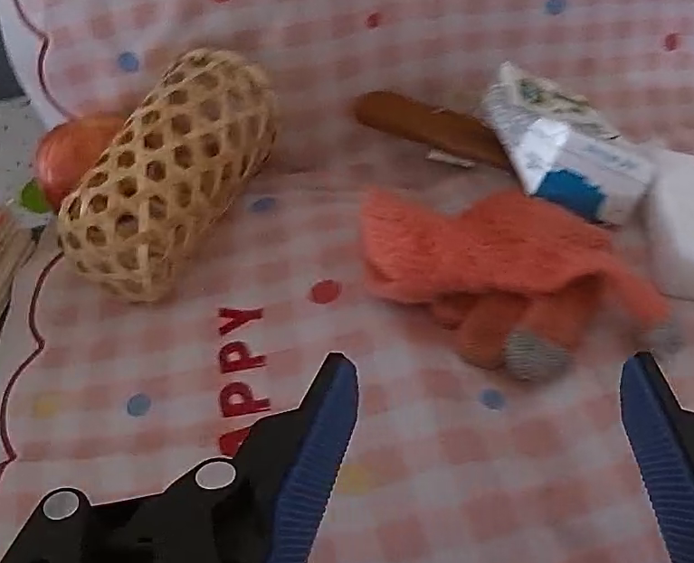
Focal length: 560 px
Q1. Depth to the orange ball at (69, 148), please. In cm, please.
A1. The camera is 30.5 centimetres from the orange ball at (69, 148).

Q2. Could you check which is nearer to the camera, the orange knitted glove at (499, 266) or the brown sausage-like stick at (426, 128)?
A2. The orange knitted glove is closer to the camera.

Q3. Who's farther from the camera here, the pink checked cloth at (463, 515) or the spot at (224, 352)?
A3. Farther: the spot at (224, 352)

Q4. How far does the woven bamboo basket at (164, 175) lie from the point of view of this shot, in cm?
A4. Roughly 25.3 centimetres from the viewpoint.

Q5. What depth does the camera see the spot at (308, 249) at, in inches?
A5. Roughly 11.3 inches from the viewpoint.

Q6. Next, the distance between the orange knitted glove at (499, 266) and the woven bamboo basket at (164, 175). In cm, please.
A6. The distance is about 15.9 centimetres.

